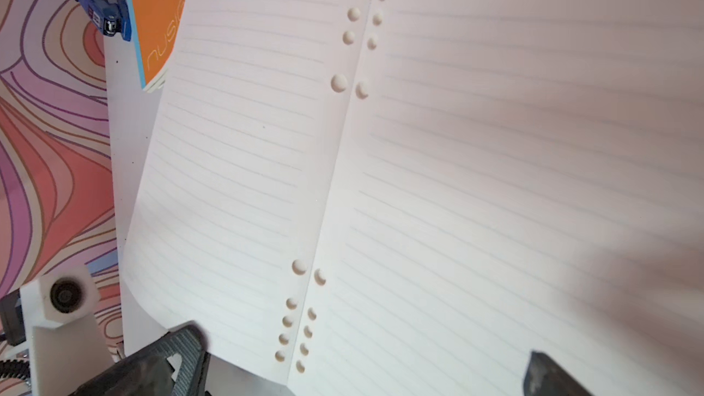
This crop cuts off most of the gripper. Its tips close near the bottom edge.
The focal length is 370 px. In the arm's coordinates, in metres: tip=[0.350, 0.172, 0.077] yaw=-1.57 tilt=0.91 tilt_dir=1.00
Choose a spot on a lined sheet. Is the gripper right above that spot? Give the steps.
Lined sheet: at (249, 119)
Where the gripper would land: (471, 312)
Gap right in the picture ≈ -0.117 m
Gap up in the picture ≈ 0.072 m
Picture right, in the arm's axes = (cos(yaw), sin(yaw)) = (cos(-1.57), sin(-1.57)) = (0.001, -1.000)
Picture up, in the arm's axes = (-sin(yaw), cos(yaw)) = (1.000, 0.001)
Move = gap right · picture right + gap up · picture up = -0.117 · (0.001, -1.000) + 0.072 · (1.000, 0.001) = (0.072, 0.117) m
New position = tip + move = (0.350, 0.172) + (0.072, 0.117) = (0.422, 0.289) m
Length of the move = √(0.072² + 0.117²) = 0.137 m
Lined up (within 0.02 m)? 0.137 ≥ 0.02, so no
